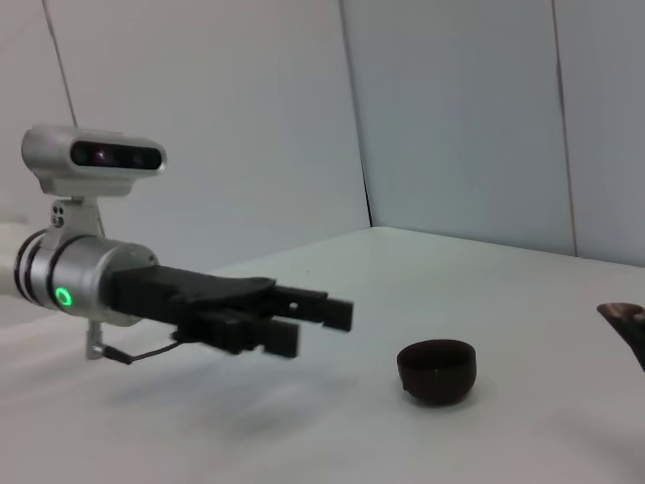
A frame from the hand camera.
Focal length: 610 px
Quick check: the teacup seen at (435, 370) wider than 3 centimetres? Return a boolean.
True
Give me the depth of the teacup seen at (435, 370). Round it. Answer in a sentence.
I'd say 40 centimetres.
